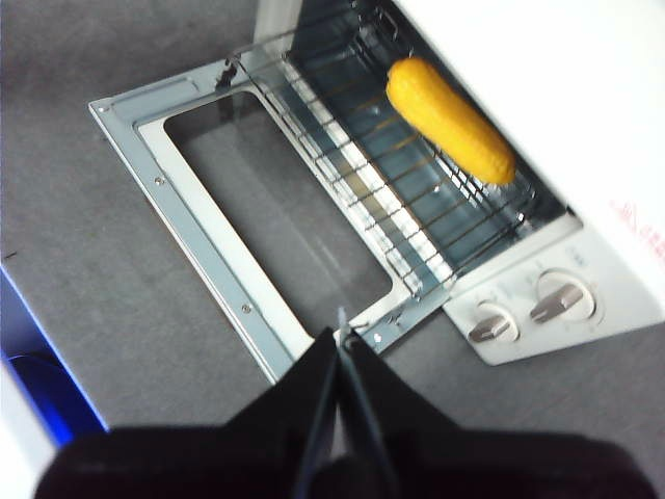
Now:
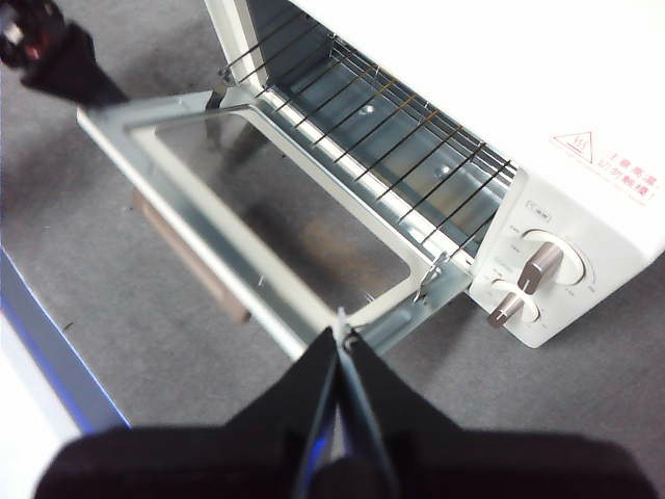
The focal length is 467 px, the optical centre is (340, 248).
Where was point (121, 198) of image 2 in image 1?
[93, 123]
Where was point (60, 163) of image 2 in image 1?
[21, 63]
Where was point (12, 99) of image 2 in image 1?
out of view
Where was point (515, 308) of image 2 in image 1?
[503, 329]
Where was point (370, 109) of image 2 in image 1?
[376, 110]
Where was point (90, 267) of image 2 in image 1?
[46, 194]
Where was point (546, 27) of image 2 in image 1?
[606, 102]
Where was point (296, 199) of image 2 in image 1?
[290, 177]
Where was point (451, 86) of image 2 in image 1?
[534, 130]
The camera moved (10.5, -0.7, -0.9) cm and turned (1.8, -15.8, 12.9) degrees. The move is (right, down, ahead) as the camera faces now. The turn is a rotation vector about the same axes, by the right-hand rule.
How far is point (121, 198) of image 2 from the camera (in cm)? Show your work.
Same point in image 1: (93, 123)
Lens distortion: small
Without the rotation = (93, 123) rotated by (-1.8, 15.8, -12.9) degrees = (223, 189)
Disparity in x = 223 − 121 = 102 px
Pixels from centre = 223 − 340 = -117 px
Depth = (focal length × move right − pixels from centre × move ahead) ÷ disparity = (467 × 10.5 − (-117) × (-0.9)) ÷ 102 = (4903.5 − 105.3) ÷ 102 = 4798.2 ÷ 102 = 47.0 cm
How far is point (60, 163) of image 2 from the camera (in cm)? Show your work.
Same point in image 1: (21, 63)
Lens distortion: small
Without the rotation = (21, 63) rotated by (-1.8, 15.8, -12.9) degrees = (159, 155)
Disparity in x = 159 − 60 = 99 px
Pixels from centre = 159 − 340 = -181 px
Depth = (focal length × move right − pixels from centre × move ahead) ÷ disparity = (467 × 10.5 − (-181) × (-0.9)) ÷ 99 = (4903.5 − 162.9) ÷ 99 = 4740.6 ÷ 99 = 47.9 cm
